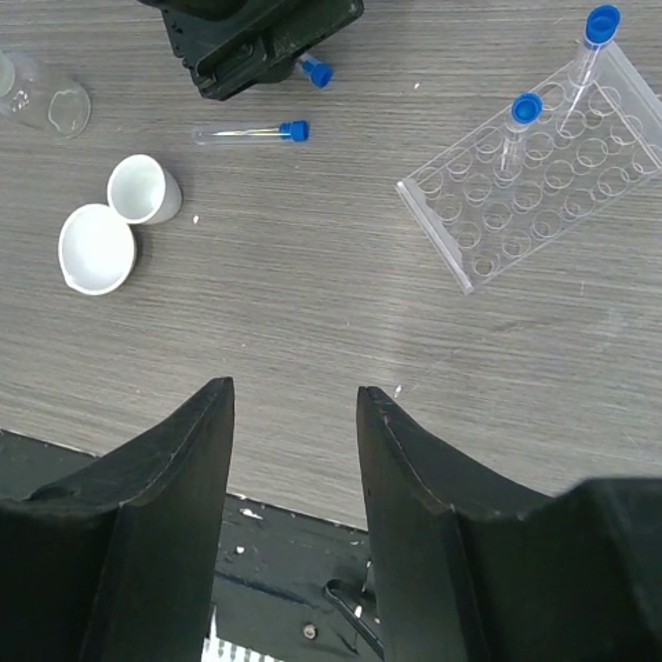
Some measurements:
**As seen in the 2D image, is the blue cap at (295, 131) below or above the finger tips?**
Above.

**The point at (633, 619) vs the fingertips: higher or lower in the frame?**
Lower.

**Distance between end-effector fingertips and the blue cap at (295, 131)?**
0.251m.

